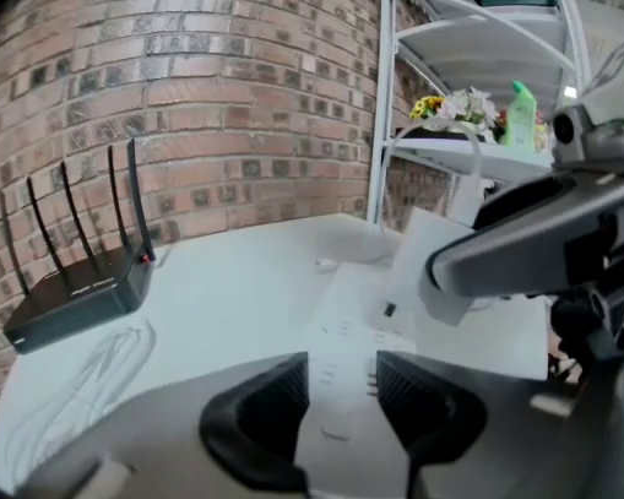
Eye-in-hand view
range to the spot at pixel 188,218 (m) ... 0.398
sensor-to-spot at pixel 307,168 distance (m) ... 0.518
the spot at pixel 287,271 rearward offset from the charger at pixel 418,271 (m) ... 0.192
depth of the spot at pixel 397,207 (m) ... 0.816
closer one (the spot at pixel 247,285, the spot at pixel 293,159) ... spot at pixel 247,285
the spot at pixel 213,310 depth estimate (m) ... 0.198
